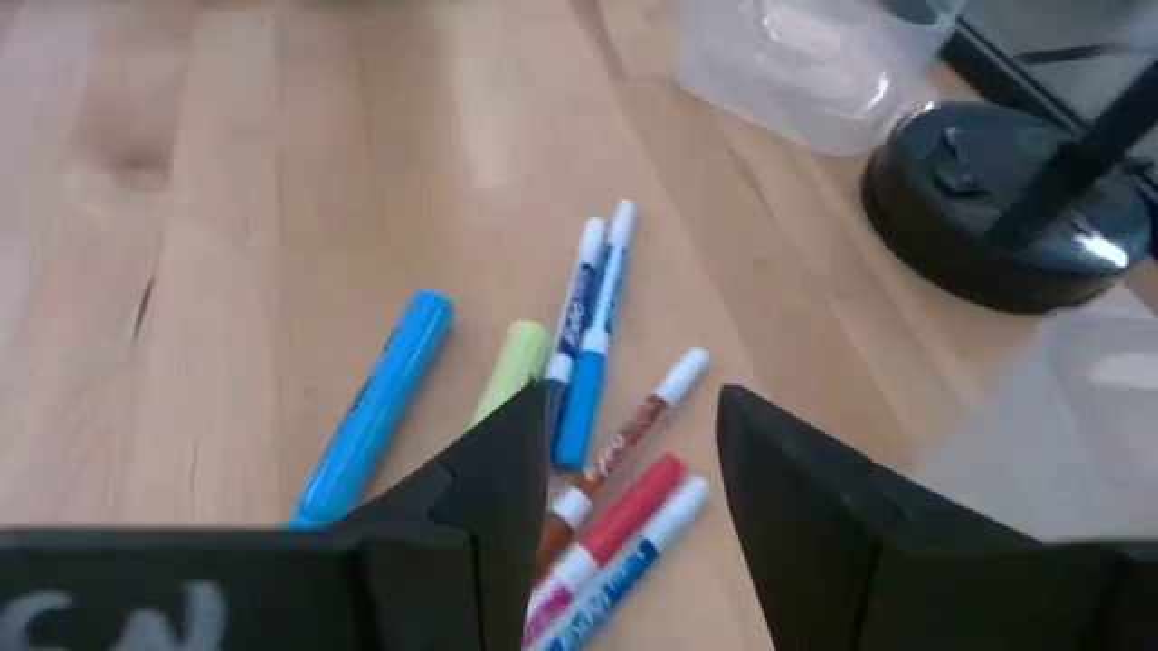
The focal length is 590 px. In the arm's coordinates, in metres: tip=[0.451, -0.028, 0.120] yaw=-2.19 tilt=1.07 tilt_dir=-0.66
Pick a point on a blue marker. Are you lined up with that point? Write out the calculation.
Blue marker: at (348, 463)
Spot straight below the gripper: (590, 592)
Offset right in the image ≈ -0.082 m
Offset up in the image ≈ 0.037 m
Image right, in the arm's axes = (cos(yaw), sin(yaw)) = (cos(-2.19), sin(-2.19)) = (-0.580, -0.814)
Image up, in the arm's axes = (-sin(yaw), cos(yaw)) = (0.814, -0.580)
Move = offset right * image right + offset up * image up = -0.082 * (-0.580, -0.814) + 0.037 * (0.814, -0.580) = (0.078, 0.045) m
Goal = tip + move = (0.451, -0.028) + (0.078, 0.045) = (0.529, 0.017) m
Length of the move = sqrt(0.078^2 + 0.045^2) = 0.090 m
Lined up (within 0.02 m)? 0.090 >= 0.02, so no
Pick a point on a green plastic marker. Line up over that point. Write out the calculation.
Green plastic marker: at (520, 362)
Spot straight below the gripper: (590, 592)
Offset right in the image ≈ -0.027 m
Offset up in the image ≈ 0.081 m
Image right, in the arm's axes = (cos(yaw), sin(yaw)) = (cos(-2.19), sin(-2.19)) = (-0.580, -0.814)
Image up, in the arm's axes = (-sin(yaw), cos(yaw)) = (0.814, -0.580)
Move = offset right * image right + offset up * image up = -0.027 * (-0.580, -0.814) + 0.081 * (0.814, -0.580) = (0.082, -0.025) m
Goal = tip + move = (0.451, -0.028) + (0.082, -0.025) = (0.533, -0.053) m
Length of the move = sqrt(0.082^2 + (-0.025)^2) = 0.086 m
Already lined up (within 0.02 m)? 0.086 >= 0.02, so no
